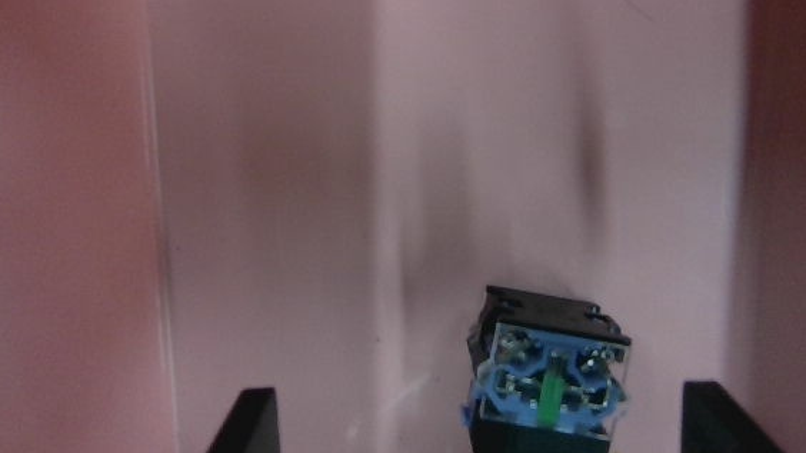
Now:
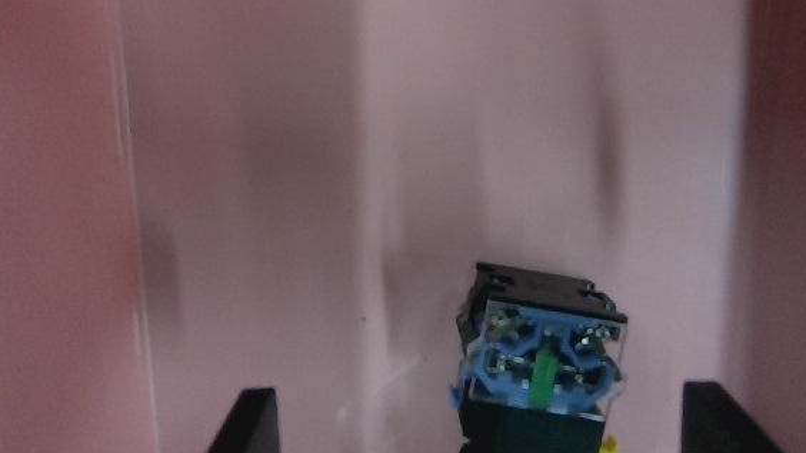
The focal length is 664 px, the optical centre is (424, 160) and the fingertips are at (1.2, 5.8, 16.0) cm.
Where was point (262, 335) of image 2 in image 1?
[277, 348]
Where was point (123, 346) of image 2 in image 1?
[145, 348]
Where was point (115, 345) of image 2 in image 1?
[136, 346]
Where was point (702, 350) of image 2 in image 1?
[705, 370]
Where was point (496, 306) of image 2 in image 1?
[505, 329]
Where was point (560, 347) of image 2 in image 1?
[567, 369]
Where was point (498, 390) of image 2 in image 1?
[507, 410]
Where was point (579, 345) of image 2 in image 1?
[585, 366]
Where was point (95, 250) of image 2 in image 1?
[122, 258]
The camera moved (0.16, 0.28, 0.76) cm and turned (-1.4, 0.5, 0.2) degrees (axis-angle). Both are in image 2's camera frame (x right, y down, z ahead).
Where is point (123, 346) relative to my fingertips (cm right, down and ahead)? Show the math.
Same point in image 1: (145, 348)
Lens distortion: small
Without the rotation = (145, 348) rotated by (1.4, -0.5, -0.2) degrees = (141, 332)
Shift in x = 141 − 123 = 18 px
Pixels from centre = 141 − 424 = -283 px
Depth = (focal length × move right − pixels from centre × move ahead) ÷ shift = (664 × 0.16 − (-283) × 0.76) ÷ 18 = (106.24 − (-215.08)) ÷ 18 = 321.32 ÷ 18 = 17.9 cm
Right of the camera = (x − centre x) × depth ÷ focal length = (123 − 424) × 17.9 ÷ 664 = -8.1 cm
Down from the camera = (y − centre y) × depth ÷ focal length = (346 − 160) × 17.9 ÷ 664 = 5.0 cm
Offset = (right, down, depth) − fingertips = (-8.1, 5.0, 17.9) − (1.2, 5.8, 16.0) = (-9.3, -0.8, 1.9) cm
Between the fingers? no
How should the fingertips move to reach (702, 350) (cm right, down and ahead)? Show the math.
Same point in image 1: (705, 370)
Lens distortion: small
Without the rotation = (705, 370) rotated by (1.4, -0.5, -0.2) degrees = (697, 351)
Shift in x = 697 − 702 = -5 px, too small to triangulate
Estimated depth ≈ 18.2 cm
Right of the camera = (x − centre x) × depth ÷ focal length = (702 − 424) × 18.2 ÷ 664 = 7.6 cm
Down from the camera = (y − centre y) × depth ÷ focal length = (350 − 160) × 18.2 ÷ 664 = 5.2 cm
Offset = (right, down, depth) − fingertips = (7.6, 5.2, 18.2) − (1.2, 5.8, 16.0) = (6.4, -0.6, 2.2) cm
Between the fingers? no
